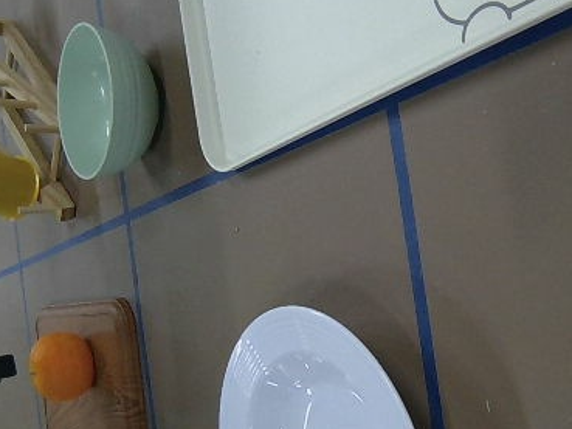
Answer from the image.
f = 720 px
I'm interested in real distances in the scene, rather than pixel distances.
What is the direct line distance between pixel column 473, row 30 and pixel column 551, row 216?
Approximately 0.102 m.
What is the direct line distance between pixel column 568, row 242 and pixel column 194, row 415?
Approximately 0.422 m.
What is the direct line distance between pixel column 484, row 3 and pixel column 86, row 329?
Approximately 0.611 m.
Which one is closer up, pixel column 30, row 166 or pixel column 473, row 30?
Pixel column 473, row 30.
